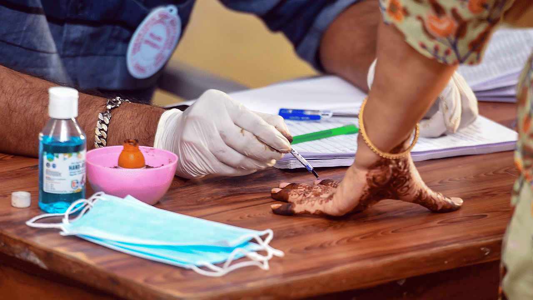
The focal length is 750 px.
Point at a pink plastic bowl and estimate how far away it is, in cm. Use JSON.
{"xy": [131, 178], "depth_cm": 71.9}
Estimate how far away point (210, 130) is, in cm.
78.9
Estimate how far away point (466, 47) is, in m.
0.598
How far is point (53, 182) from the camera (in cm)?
68.2
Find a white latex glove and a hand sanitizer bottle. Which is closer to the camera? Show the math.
White latex glove: at (222, 138), depth ≈ 79.5 cm
Hand sanitizer bottle: at (61, 153), depth ≈ 67.4 cm
Depths: 67.4 < 79.5
Closer to the camera: hand sanitizer bottle
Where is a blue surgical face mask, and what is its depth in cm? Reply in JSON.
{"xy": [163, 235], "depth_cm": 66.1}
